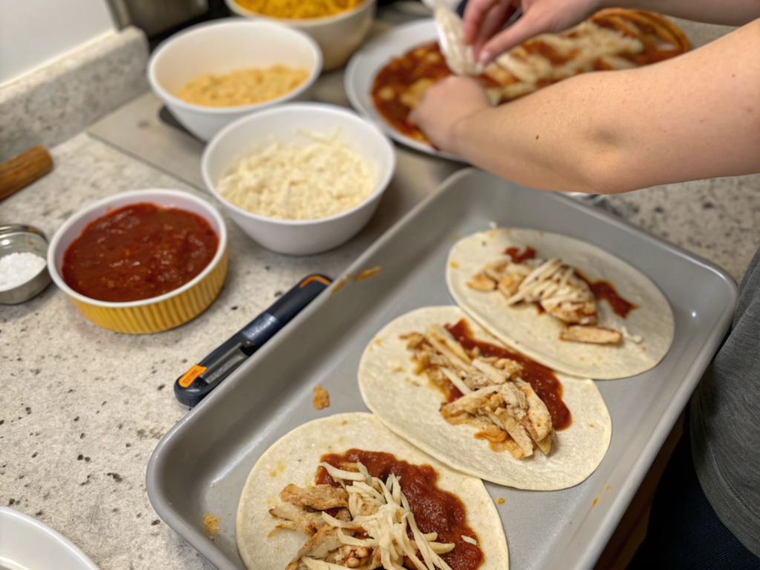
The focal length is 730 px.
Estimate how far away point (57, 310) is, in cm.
53.6
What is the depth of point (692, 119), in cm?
37.0
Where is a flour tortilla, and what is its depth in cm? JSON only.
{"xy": [459, 441], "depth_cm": 49.5}
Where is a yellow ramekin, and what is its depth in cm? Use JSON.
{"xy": [150, 307], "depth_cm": 50.1}
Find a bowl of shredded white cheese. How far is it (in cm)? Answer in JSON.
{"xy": [299, 175], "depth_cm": 59.4}
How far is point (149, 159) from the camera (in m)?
0.66
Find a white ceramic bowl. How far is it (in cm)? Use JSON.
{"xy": [288, 132], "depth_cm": 62.9}
